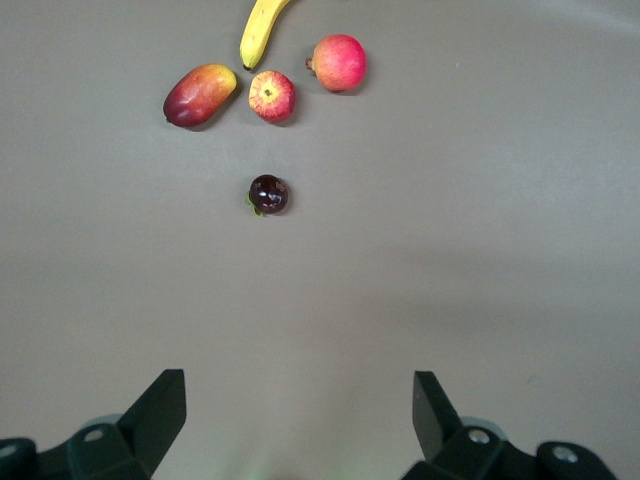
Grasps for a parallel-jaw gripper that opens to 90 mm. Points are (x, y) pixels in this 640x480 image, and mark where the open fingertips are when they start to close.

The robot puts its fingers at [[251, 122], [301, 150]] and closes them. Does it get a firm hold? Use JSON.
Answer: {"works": false, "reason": "slips"}

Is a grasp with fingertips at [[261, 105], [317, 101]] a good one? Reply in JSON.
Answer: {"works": false, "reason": "finger_hits_object"}

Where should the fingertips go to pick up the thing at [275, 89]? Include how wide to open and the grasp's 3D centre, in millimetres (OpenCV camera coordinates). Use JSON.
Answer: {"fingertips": [[252, 118], [297, 80]], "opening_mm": 89, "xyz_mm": [-73, -218, 580]}

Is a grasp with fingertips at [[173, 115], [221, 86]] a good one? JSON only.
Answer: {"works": false, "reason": "too_narrow"}

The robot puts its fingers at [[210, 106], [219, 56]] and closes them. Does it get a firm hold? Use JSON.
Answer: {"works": false, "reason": "finger_hits_object"}

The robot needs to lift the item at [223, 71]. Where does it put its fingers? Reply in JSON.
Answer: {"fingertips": [[180, 76], [218, 119]]}

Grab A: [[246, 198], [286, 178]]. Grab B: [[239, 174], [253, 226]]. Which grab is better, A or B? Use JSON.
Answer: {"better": "A", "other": "slips"}

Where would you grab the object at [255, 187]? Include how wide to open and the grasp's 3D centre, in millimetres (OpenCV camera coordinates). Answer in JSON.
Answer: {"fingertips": [[266, 168], [271, 219]], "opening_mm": 80, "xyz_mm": [-86, -79, 616]}

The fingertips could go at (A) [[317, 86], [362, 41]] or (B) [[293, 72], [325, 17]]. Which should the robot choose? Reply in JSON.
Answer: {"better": "A", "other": "misses"}

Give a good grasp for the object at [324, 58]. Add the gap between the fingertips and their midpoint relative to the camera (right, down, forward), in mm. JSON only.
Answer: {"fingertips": [[322, 90], [354, 36]], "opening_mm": 88, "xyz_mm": [22, -264, 562]}

